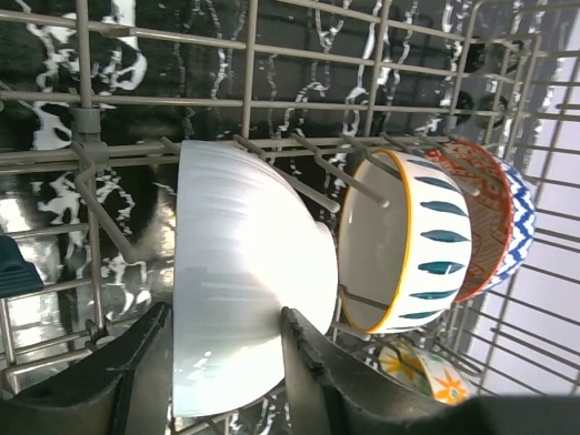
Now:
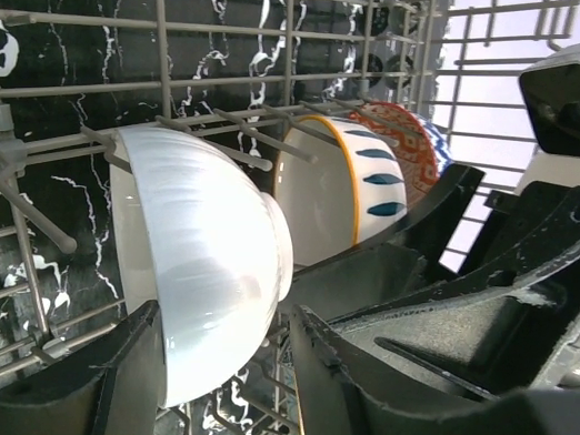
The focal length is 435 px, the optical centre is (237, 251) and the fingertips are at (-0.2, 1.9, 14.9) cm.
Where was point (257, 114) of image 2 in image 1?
[335, 144]
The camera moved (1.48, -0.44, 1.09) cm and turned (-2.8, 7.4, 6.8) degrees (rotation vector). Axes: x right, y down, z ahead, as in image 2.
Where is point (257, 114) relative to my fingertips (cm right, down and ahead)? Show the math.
Same point in image 1: (335, 144)
Lens distortion: small
With the camera's turn undone = (335, 144) rotated by (2.8, -7.4, -6.8) degrees = (264, 116)
Disparity in x = 264 - 257 = 7 px, too small to triangulate
Depth ≈ 31.6 cm
Right of the camera = (x - centre x) × depth / focal length = (257 - 237) × 31.6 / 435 = 1.5 cm
Down from the camera = (y - centre y) × depth / focal length = (114 - 251) × 31.6 / 435 = -10.0 cm
From the fingertips = (right, down, depth) - fingertips = (1.5, -10.0, 31.6) - (-0.2, 1.9, 14.9) = (1.7, -11.9, 16.7) cm
Would the fingertips close on that exact spot? no
